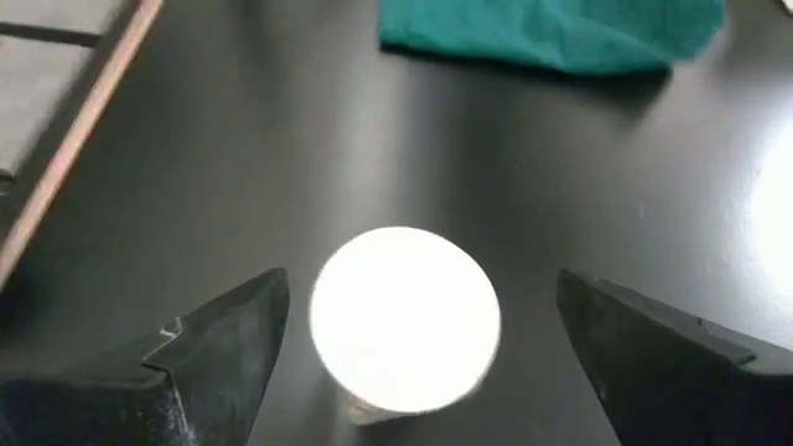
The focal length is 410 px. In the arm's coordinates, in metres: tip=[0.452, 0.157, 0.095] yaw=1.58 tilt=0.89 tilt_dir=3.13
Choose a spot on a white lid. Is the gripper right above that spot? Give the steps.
White lid: at (405, 315)
Spot straight below the gripper: (433, 290)
Offset right in the image: about -0.008 m
Offset up in the image: about -0.010 m
Image right, in the arm's axes = (cos(yaw), sin(yaw)) = (cos(1.58), sin(1.58)) = (-0.009, 1.000)
Image up, in the arm's axes = (-sin(yaw), cos(yaw)) = (-1.000, -0.009)
Move = offset right * image right + offset up * image up = -0.008 * (-0.009, 1.000) + (-0.010) * (-1.000, -0.009) = (0.010, -0.008) m
Goal = tip + move = (0.452, 0.157) + (0.010, -0.008) = (0.462, 0.149) m
Distance to move = sqrt(0.010^2 + (-0.008)^2) = 0.013 m
Lined up (within 0.02 m)? 0.013 < 0.02, so yes
